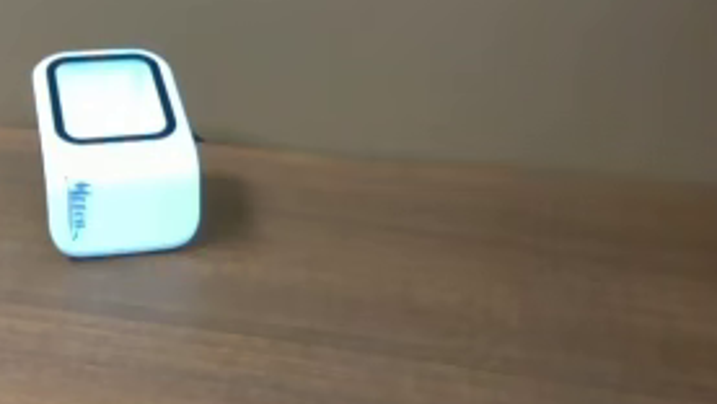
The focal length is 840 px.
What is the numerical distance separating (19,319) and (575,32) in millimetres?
405

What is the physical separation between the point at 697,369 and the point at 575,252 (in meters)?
0.11

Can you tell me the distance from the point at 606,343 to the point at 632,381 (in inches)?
1.15

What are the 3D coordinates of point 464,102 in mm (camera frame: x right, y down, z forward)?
(71, -71, 619)

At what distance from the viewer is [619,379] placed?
43.5cm

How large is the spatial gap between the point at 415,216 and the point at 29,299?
0.821 ft

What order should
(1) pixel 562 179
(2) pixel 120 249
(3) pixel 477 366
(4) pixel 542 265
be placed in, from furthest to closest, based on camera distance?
1. (1) pixel 562 179
2. (4) pixel 542 265
3. (2) pixel 120 249
4. (3) pixel 477 366

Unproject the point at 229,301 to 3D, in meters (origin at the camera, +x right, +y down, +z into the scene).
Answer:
(-0.070, 0.053, 0.449)

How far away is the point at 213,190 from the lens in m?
0.56

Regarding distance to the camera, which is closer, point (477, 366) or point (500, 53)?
point (477, 366)

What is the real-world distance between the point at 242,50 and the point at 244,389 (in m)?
0.29

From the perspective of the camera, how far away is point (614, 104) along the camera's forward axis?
621 mm

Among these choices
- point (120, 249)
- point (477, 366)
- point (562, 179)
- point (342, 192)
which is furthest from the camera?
point (562, 179)

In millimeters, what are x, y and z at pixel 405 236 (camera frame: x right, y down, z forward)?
(26, 21, 532)

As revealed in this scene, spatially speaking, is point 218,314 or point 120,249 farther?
point 120,249

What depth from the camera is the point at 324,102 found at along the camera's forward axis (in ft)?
2.02

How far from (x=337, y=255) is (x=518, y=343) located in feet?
0.37

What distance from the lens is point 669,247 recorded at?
0.56 m

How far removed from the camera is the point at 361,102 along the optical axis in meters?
0.62

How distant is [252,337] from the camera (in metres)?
0.42

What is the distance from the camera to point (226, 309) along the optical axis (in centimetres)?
44.2

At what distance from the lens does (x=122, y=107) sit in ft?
1.60

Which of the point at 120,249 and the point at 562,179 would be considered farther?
the point at 562,179
